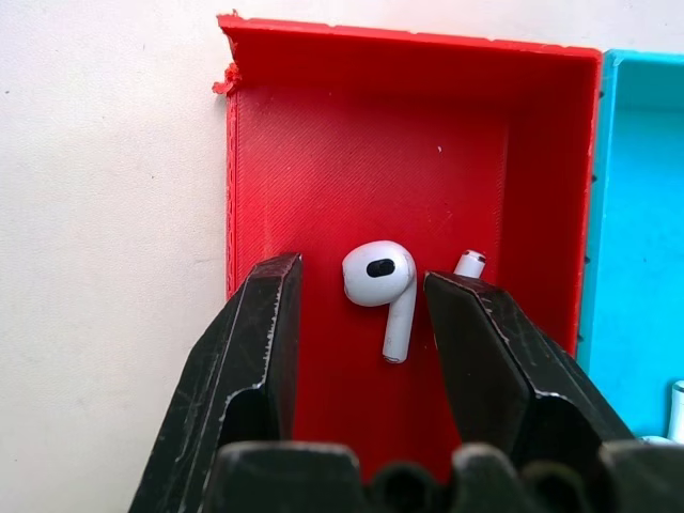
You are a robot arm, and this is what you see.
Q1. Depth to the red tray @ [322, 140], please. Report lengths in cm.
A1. Around 11cm.

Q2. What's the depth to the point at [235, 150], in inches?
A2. Around 4in.

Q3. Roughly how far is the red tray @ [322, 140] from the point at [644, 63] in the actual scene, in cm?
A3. Around 7cm.

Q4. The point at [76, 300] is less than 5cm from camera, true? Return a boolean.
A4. False

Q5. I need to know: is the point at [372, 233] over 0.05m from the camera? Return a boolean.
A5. True

